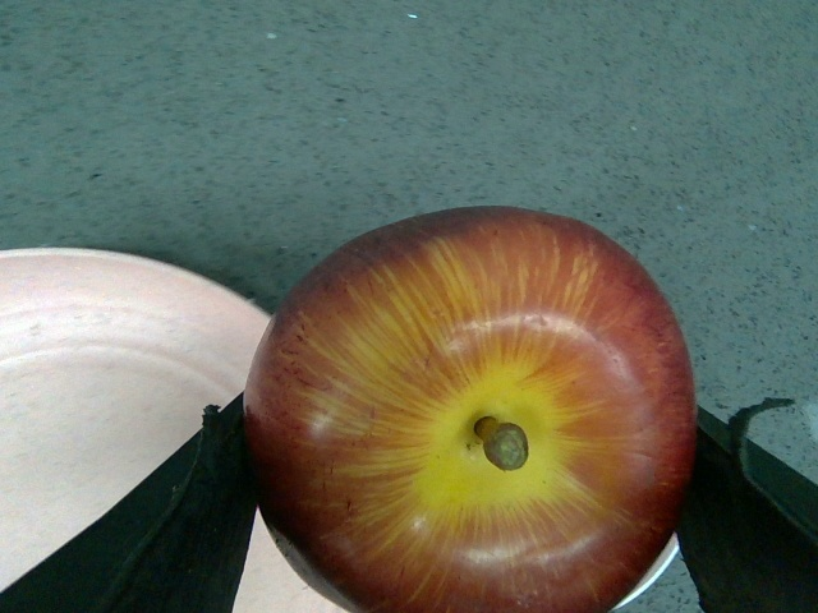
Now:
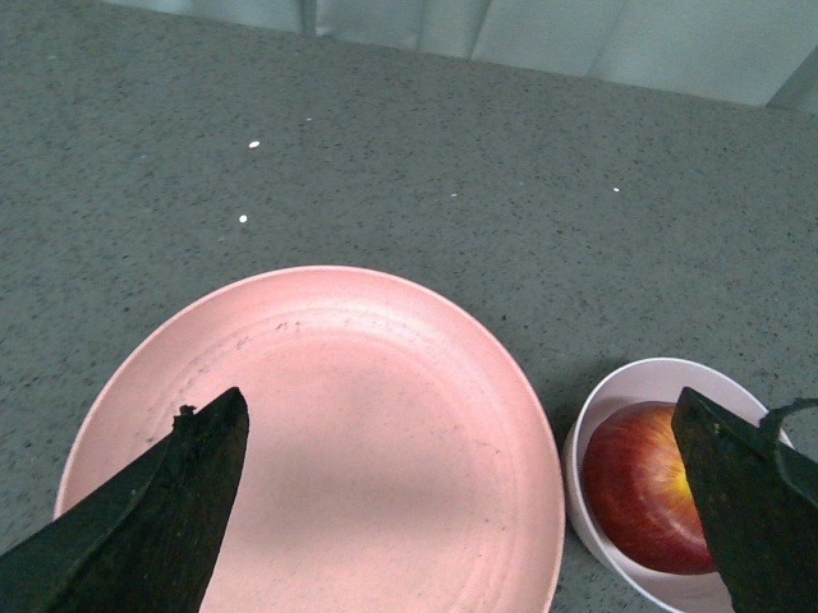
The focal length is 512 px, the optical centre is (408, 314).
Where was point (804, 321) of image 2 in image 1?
[669, 153]
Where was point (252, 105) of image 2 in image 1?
out of view
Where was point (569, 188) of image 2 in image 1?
[343, 22]
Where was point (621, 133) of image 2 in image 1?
out of view
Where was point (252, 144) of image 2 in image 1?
out of view
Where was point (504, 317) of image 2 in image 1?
[271, 252]
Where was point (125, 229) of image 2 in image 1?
out of view
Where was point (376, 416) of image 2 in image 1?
[90, 471]
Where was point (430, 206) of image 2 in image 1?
[122, 97]
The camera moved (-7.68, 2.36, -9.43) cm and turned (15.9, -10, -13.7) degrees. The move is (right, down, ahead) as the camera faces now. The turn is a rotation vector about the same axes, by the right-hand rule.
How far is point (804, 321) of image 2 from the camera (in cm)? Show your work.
In image 1: (669, 153)
Lens distortion: small
With the camera's turn undone = (669, 153) rotated by (-15.9, 10, 13.7) degrees = (800, 371)
Disparity in y = 371 - 321 = 50 px
Pixels from centre = 371 - 314 = 57 px
Depth = (focal length * move down - pixels from centre * move ahead) / disparity = (512 * 2.36 - 57 * (-9.43)) / 50 = (1208.32 - (-537.51)) / 50 = 1745.83 / 50 = 34.9 cm
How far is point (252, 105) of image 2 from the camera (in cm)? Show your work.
In image 1: out of view, so can't triangulate
Depth by eye: about 36.2 cm
